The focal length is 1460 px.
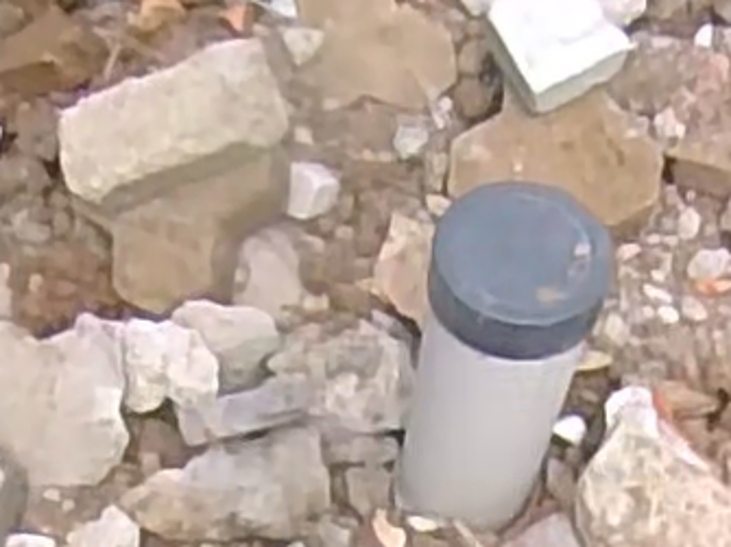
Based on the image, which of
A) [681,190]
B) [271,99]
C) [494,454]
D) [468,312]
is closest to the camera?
[468,312]

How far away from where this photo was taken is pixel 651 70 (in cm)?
150.5

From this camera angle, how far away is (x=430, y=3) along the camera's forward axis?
153.1 cm

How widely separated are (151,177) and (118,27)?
0.22 m

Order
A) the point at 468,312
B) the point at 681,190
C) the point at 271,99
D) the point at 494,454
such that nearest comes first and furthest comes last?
the point at 468,312, the point at 494,454, the point at 271,99, the point at 681,190

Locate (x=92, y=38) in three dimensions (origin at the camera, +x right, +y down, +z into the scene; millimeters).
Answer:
(-268, -232, 1436)

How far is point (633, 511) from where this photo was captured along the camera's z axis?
110.0cm

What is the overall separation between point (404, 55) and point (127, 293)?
376 millimetres

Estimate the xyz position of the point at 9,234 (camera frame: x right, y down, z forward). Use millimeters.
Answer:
(-340, -38, 1386)

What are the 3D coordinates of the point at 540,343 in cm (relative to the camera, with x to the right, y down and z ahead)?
(11.4, 4.6, 96.1)

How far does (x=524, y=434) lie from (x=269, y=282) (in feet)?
1.09

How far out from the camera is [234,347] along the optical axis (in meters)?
1.27

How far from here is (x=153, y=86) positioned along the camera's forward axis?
52.92 inches

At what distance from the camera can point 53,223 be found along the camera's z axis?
1408 mm

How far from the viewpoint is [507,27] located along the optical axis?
137.0 centimetres

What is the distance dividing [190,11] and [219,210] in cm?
25.4

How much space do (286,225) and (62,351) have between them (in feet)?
0.87

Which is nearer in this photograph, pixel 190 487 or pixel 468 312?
pixel 468 312

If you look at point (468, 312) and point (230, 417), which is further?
point (230, 417)

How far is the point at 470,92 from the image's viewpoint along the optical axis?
148.0 cm

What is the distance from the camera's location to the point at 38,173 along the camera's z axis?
1442mm

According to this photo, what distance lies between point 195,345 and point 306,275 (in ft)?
0.53
